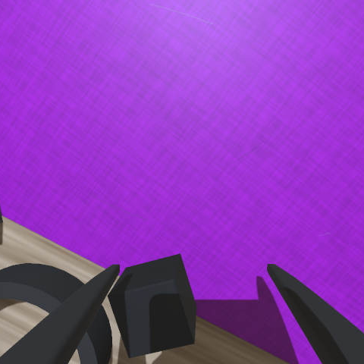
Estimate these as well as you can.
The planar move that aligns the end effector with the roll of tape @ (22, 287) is 9 centimetres to the left and 2 centimetres down.
